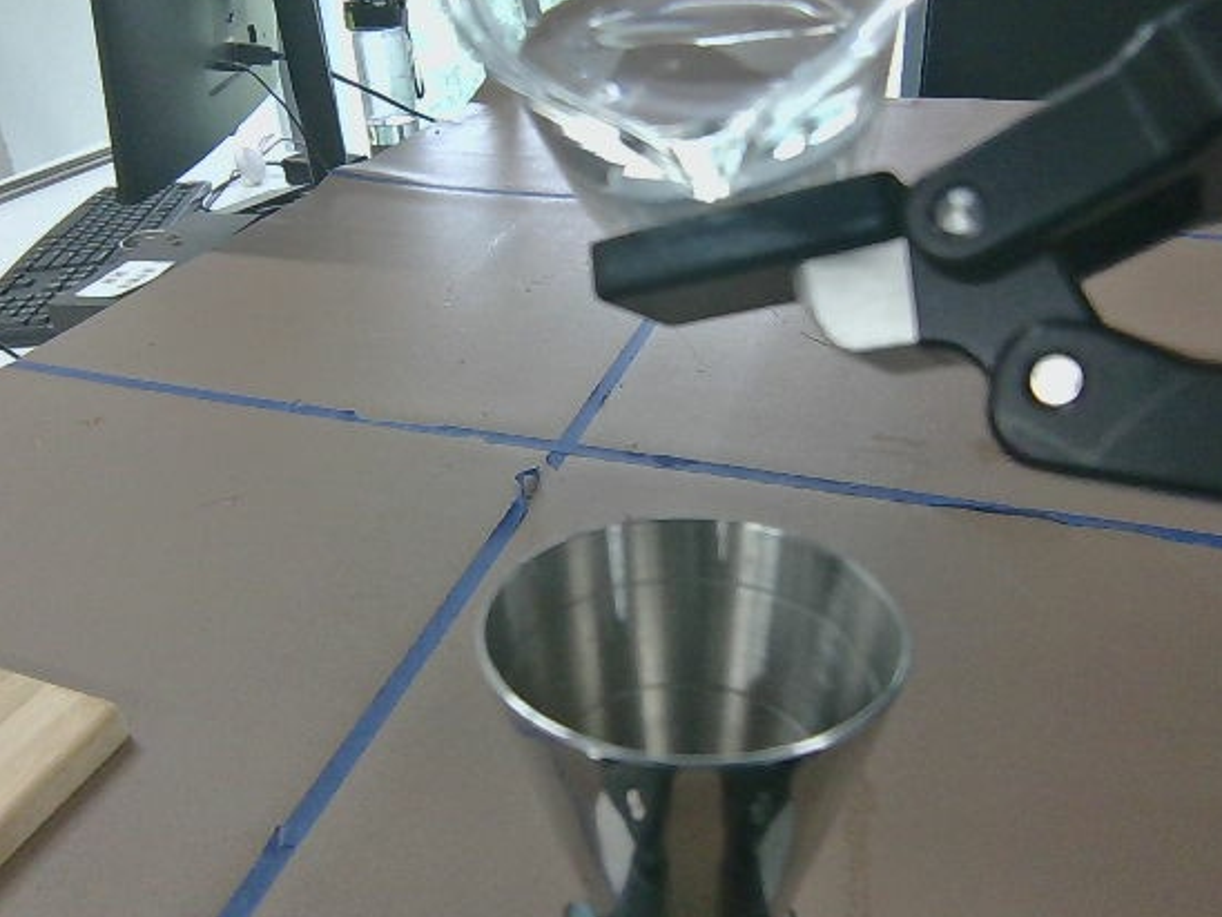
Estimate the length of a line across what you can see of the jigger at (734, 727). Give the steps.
Real span ≈ 5.3 cm
Endpoints: (518, 727), (870, 727)
Apparent span = 870 − 518 = 352 px
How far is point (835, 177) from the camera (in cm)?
12.0
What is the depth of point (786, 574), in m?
0.197
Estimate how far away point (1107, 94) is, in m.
0.098
